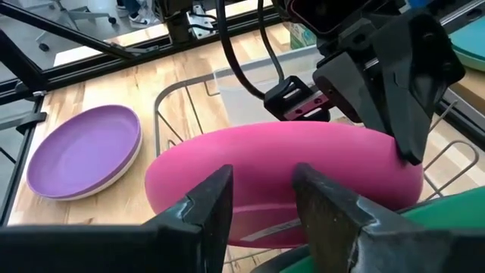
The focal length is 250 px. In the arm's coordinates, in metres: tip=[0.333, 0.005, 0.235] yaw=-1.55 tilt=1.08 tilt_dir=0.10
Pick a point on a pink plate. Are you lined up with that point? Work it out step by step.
Pink plate: pixel (280, 178)
Where the gripper would land if lowered vertically: (265, 176)
Gap right in the picture ≈ 0.006 m
Gap up in the picture ≈ 0.000 m
Picture right, in the arm's axes = (cos(yaw), sin(yaw)) = (cos(-1.55), sin(-1.55)) = (0.021, -1.000)
Picture up, in the arm's axes = (-sin(yaw), cos(yaw)) = (1.000, 0.021)
Move = gap right × picture right + gap up × picture up = 0.006 × (0.021, -1.000) + 0.000 × (1.000, 0.021) = (0.000, -0.006) m
Goal = tip + move = (0.333, 0.005) + (0.000, -0.006) = (0.333, -0.001) m
Length of the move = √(0.000² + (-0.006)²) = 0.006 m
Lined up (within 0.02 m)? 0.006 < 0.02, so yes
